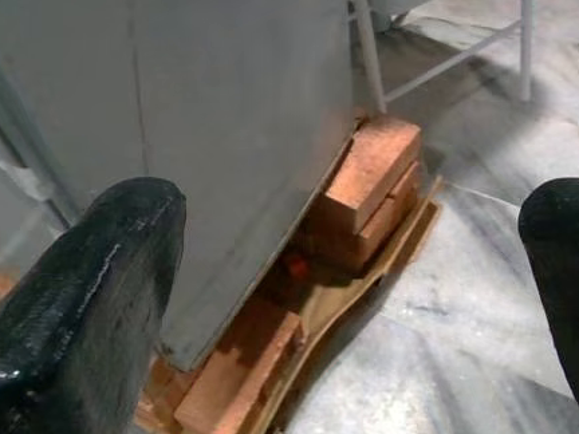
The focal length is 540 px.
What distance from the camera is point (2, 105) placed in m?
0.329

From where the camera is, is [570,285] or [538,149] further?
[538,149]

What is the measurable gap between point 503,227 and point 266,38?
61.0cm

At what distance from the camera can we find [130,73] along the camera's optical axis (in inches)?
15.62

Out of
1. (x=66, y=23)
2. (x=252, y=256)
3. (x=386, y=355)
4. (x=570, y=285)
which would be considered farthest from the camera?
(x=386, y=355)

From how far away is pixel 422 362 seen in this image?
2.725 feet

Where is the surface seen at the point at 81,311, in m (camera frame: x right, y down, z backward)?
(-0.024, 0.011, -0.064)

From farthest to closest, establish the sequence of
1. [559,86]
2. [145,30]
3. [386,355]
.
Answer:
1. [559,86]
2. [386,355]
3. [145,30]

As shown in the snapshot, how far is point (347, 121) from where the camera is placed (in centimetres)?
80.6

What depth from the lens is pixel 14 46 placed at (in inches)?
12.40

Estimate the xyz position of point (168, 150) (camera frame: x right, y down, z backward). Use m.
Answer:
(-0.102, -0.057, -0.462)

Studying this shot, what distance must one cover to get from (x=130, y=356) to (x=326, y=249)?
0.823 metres

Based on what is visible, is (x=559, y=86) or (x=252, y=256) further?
(x=559, y=86)

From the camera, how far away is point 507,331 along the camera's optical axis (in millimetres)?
842

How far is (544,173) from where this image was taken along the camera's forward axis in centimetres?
100.2

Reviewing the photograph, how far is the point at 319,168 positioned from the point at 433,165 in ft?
1.206

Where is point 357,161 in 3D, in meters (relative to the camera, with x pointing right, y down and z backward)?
(0.106, -0.087, -0.830)

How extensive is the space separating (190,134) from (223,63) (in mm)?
72

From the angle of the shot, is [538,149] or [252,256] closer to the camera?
[252,256]

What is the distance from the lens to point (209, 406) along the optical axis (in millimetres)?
756

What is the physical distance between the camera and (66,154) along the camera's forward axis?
1.231 ft

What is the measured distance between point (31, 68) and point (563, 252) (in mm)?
330
